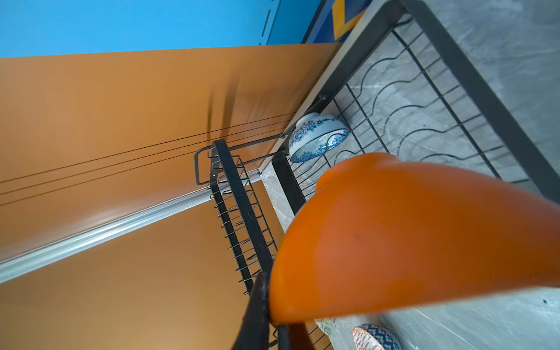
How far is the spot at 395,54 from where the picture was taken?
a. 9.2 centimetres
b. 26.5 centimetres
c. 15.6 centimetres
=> b
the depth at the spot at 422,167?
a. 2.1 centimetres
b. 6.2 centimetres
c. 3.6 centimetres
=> b
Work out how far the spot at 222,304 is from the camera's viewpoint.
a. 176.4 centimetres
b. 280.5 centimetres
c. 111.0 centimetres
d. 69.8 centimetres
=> d
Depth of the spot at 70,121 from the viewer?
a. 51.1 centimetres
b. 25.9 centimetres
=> b
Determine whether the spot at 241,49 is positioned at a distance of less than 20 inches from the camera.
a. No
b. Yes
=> b
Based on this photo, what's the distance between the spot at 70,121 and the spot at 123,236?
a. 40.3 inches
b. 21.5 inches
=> b
